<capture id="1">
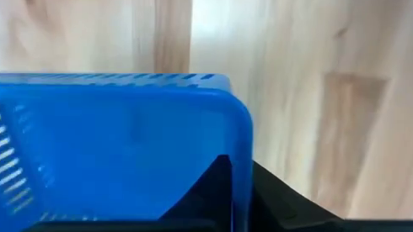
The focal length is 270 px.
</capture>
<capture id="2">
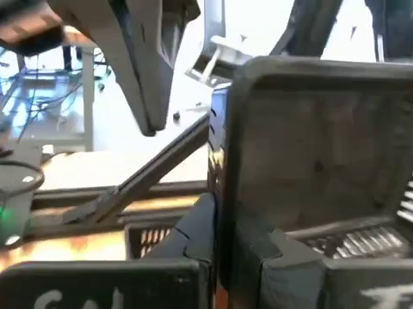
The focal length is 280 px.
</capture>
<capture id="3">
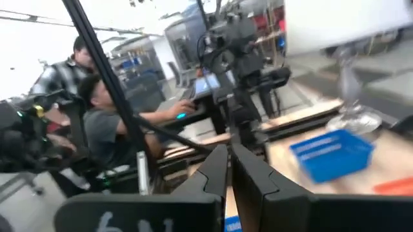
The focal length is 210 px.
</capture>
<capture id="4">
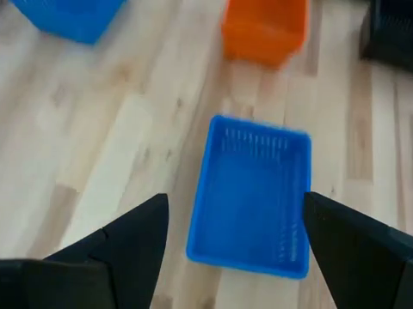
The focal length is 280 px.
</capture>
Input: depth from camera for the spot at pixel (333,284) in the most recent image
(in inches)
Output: 3.3 inches
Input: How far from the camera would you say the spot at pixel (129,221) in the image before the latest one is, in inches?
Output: 1.3 inches
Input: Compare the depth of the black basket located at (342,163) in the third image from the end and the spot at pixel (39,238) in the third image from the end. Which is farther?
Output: the spot at pixel (39,238) in the third image from the end
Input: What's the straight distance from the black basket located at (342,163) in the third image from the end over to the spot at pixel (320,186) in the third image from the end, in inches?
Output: 0.7 inches
